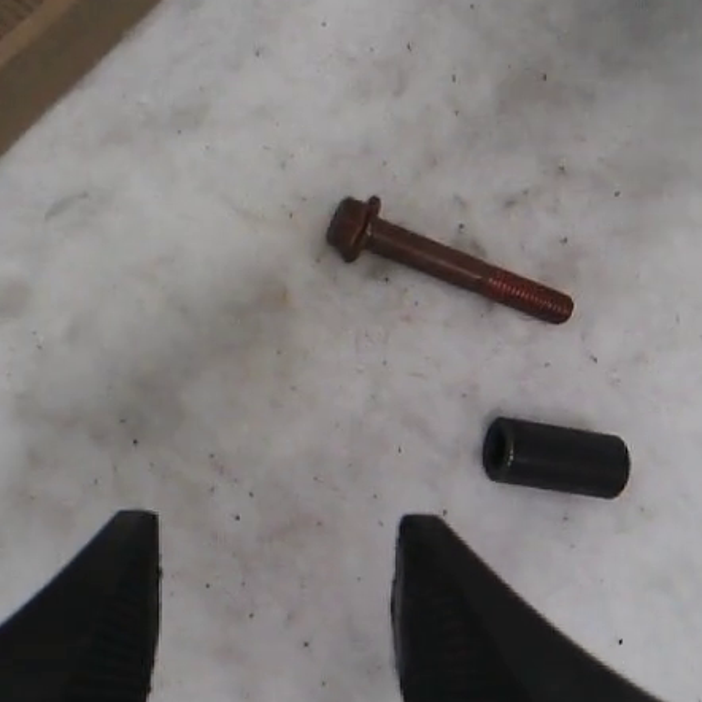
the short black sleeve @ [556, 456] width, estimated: 1.7 centimeters
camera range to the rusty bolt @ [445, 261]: 22.1 centimeters
